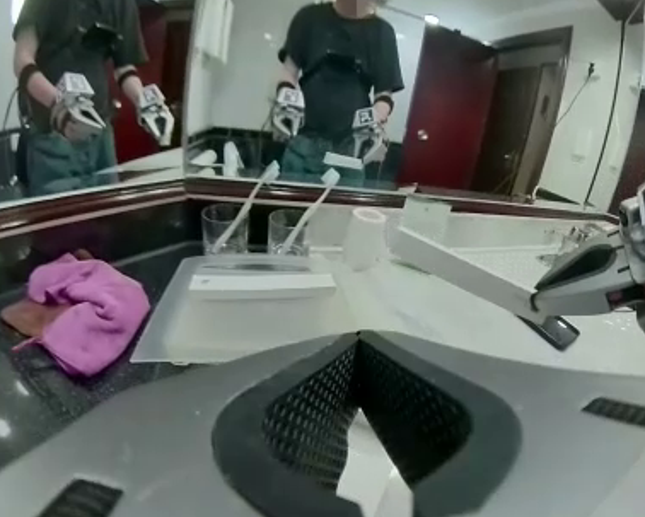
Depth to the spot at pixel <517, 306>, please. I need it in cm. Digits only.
22.9

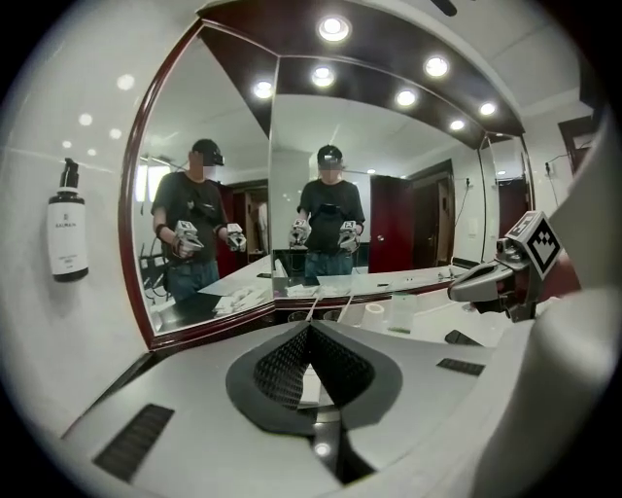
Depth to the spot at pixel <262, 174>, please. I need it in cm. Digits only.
207.1

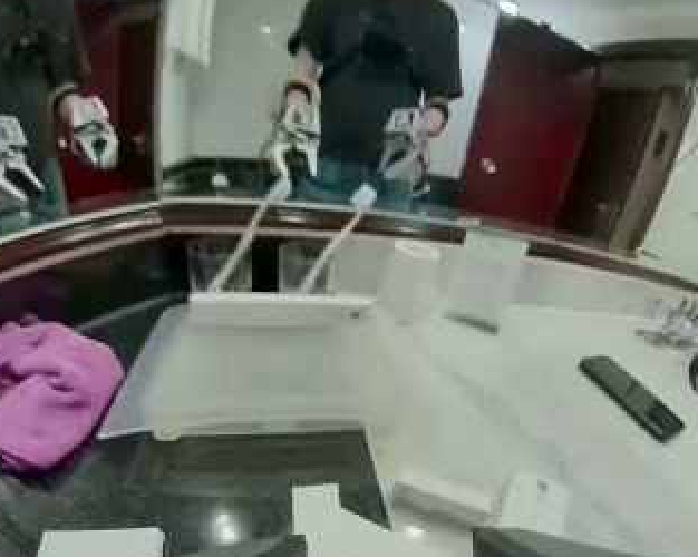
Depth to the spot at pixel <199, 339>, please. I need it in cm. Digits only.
30.6

